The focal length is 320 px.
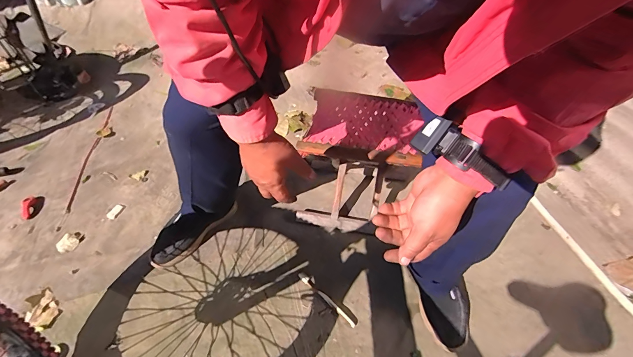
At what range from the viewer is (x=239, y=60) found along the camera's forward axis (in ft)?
1.14

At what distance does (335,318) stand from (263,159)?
47.9 cm

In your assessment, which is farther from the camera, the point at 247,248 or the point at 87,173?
the point at 87,173

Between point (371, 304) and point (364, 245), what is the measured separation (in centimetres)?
16.1

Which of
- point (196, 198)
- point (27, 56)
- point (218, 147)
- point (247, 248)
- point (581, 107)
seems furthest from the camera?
point (27, 56)

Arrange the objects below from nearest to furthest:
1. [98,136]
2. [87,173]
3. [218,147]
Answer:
[218,147] → [87,173] → [98,136]

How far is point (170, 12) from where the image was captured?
0.29m

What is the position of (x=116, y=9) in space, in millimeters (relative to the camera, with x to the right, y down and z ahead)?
(-1024, -865, 1645)

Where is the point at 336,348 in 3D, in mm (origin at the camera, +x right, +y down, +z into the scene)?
(45, 375, 715)

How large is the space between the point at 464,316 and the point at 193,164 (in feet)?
2.21

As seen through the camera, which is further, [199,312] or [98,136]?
[98,136]

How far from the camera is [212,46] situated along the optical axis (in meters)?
0.32

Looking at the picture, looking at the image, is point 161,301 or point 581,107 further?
point 161,301

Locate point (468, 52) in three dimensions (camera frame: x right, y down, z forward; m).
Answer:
(0.123, -0.101, 0.258)

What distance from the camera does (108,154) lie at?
43.10 inches

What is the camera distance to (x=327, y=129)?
0.77 m

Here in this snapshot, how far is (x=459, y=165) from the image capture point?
38.2 centimetres

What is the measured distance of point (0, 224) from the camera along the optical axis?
2.980ft

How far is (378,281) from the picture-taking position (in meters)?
0.82

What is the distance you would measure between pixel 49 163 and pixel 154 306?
2.226 feet

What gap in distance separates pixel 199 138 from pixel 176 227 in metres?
0.37

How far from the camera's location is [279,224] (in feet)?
3.08

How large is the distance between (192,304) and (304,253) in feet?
0.98
